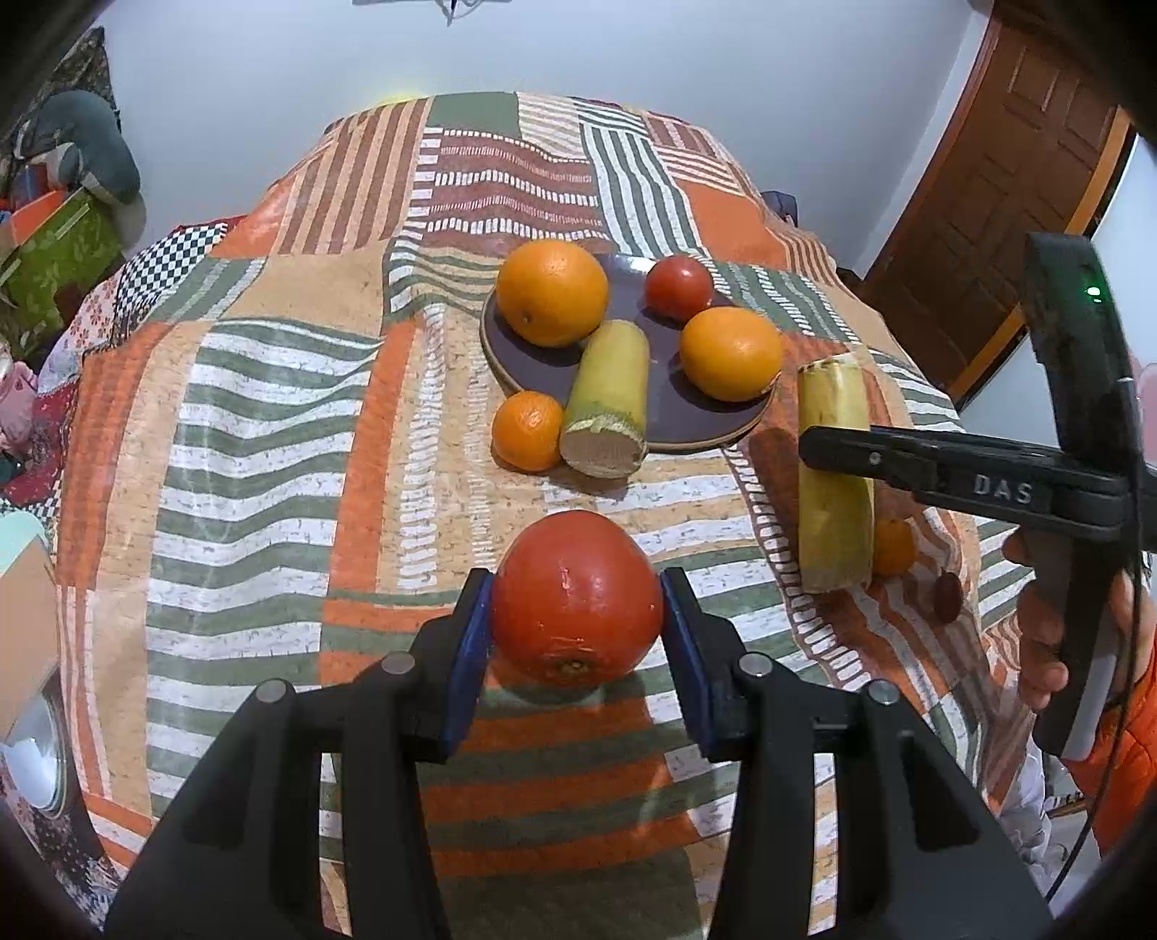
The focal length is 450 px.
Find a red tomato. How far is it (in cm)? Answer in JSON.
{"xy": [574, 596], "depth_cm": 9.4}
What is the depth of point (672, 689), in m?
0.153
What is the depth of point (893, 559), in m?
0.183
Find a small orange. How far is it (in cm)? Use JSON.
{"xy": [527, 429], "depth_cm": 19.5}
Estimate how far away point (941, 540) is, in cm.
20.7
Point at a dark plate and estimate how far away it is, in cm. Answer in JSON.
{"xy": [680, 424], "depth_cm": 23.8}
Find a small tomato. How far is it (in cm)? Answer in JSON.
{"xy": [678, 288], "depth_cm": 28.1}
